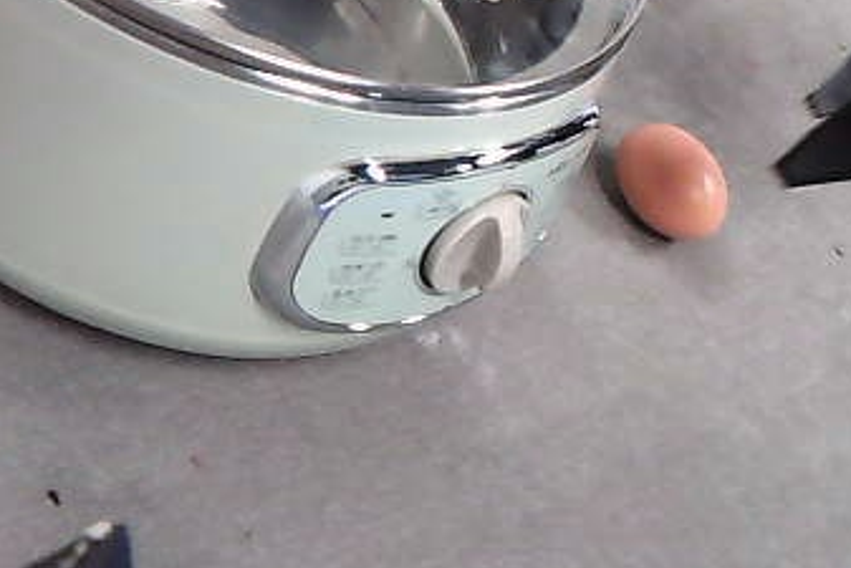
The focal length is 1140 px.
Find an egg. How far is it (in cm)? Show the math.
Location: (672, 180)
Edges: (644, 127), (700, 238)
Apparent size = sqrt((700 - 644)^2 + (238 - 127)^2) = 124 px
Physical size: about 5.6 cm
Depth = focal length * physical size / apparent size = 1140 * 5.6 / 124 = 51.5 cm
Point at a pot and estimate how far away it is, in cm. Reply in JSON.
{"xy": [178, 203], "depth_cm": 29.9}
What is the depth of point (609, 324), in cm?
47.8
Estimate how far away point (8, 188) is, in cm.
30.9
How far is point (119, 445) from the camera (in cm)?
35.2
